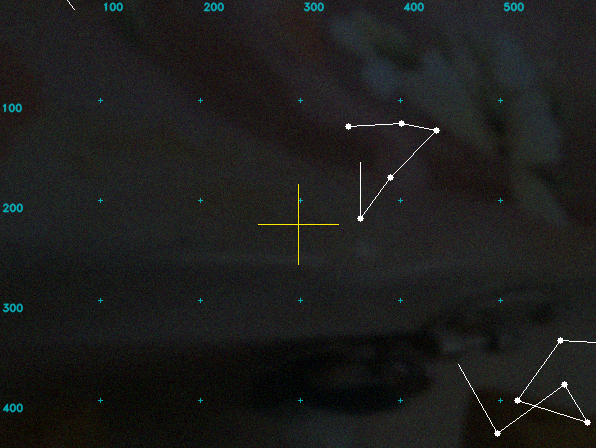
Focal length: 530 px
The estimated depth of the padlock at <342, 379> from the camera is 0.089 m.
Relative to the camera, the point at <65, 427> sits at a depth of 0.078 m.
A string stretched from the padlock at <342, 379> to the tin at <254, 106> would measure 0.053 m.
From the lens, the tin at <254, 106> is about 0.054 m away.
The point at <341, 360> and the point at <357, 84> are 0.048 m apart.
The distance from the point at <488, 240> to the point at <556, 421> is 0.036 m.
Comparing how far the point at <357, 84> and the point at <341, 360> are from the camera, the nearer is the point at <357, 84>.
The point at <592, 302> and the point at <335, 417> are 0.075 m apart.
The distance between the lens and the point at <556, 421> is 0.079 m.
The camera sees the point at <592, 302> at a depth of 0.083 m.
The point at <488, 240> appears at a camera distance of 0.062 m.
